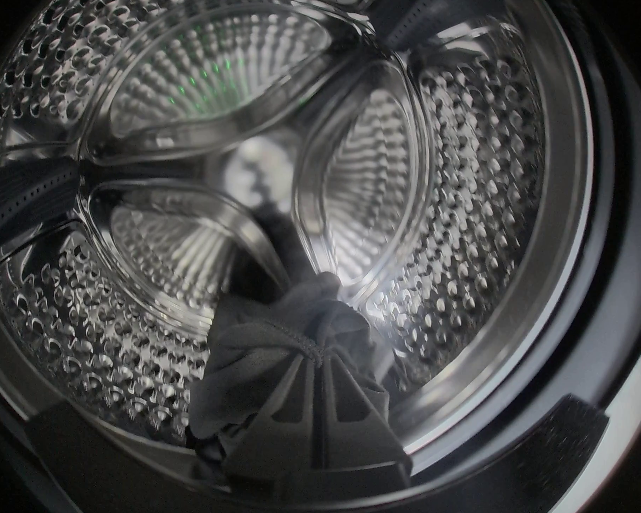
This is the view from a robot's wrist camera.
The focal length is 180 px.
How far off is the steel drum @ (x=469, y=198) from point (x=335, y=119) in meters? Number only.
0.189
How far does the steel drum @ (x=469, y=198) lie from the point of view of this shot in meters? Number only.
0.184
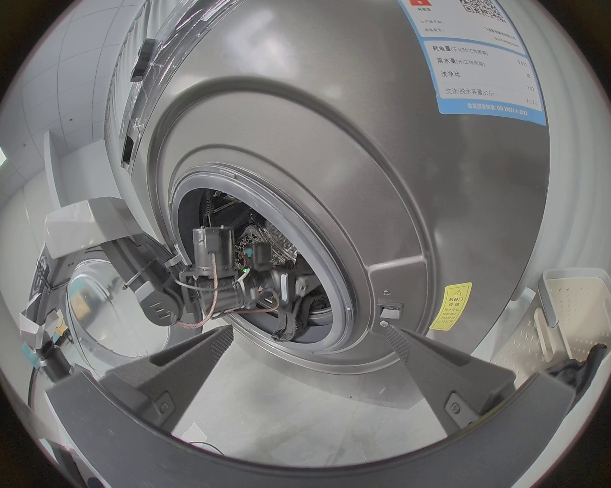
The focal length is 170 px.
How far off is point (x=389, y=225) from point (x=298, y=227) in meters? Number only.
0.063
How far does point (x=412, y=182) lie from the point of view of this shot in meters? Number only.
0.072
